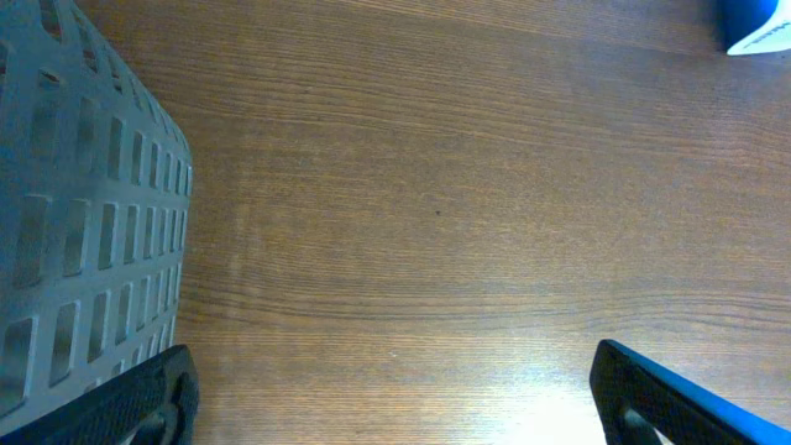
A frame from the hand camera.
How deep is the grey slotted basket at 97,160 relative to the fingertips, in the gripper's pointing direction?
Depth-wise, along the approach, the grey slotted basket at 97,160 lies in front of the fingers by 73 millimeters.
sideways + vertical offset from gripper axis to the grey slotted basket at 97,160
To center the grey slotted basket at 97,160 on the tool axis, the gripper moves 112 millimeters to the left and 28 millimeters up.
